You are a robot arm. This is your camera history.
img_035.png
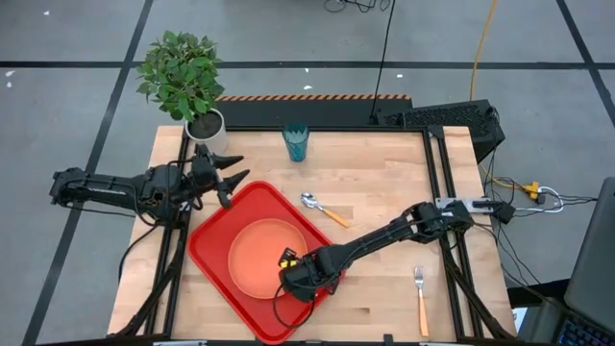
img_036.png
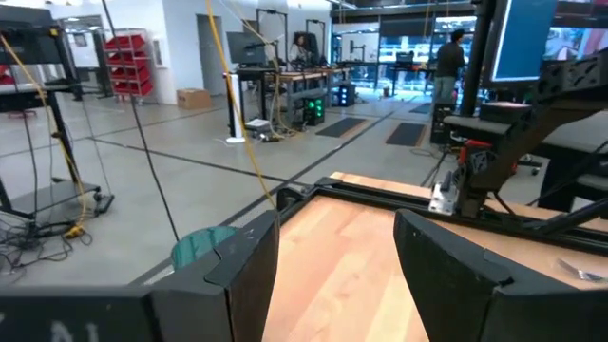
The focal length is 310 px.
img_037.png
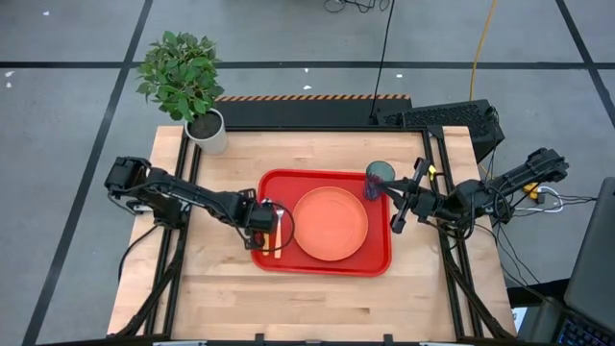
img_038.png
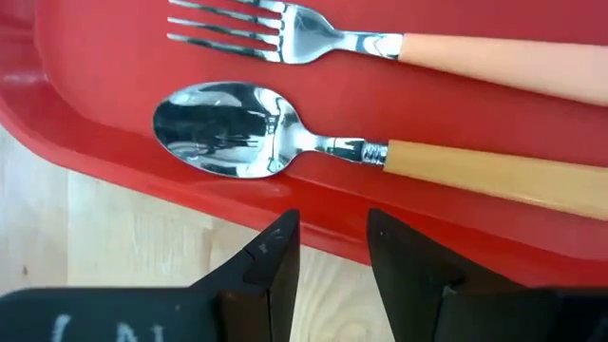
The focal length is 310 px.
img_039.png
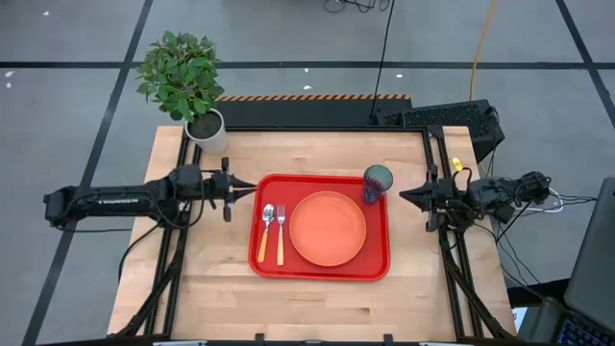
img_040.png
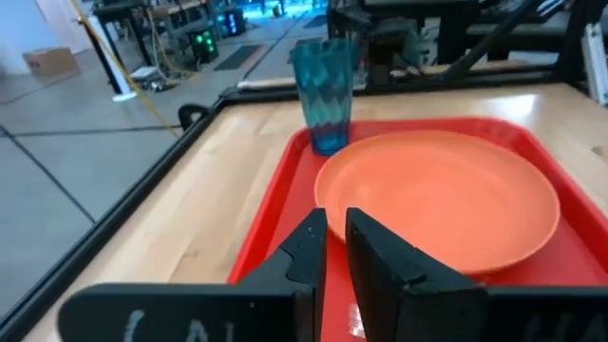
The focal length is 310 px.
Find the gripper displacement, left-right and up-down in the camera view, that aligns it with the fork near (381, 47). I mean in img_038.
2.0cm to the right, 6.1cm up
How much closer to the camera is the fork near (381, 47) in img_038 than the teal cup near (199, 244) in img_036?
24.2cm
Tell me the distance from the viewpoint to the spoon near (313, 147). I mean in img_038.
14.0cm
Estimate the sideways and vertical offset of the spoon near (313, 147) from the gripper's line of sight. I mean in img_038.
0.7cm to the left, 1.9cm up
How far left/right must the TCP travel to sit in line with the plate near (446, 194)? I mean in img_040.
16.1cm to the right
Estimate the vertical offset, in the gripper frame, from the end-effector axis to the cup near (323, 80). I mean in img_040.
3.2cm up
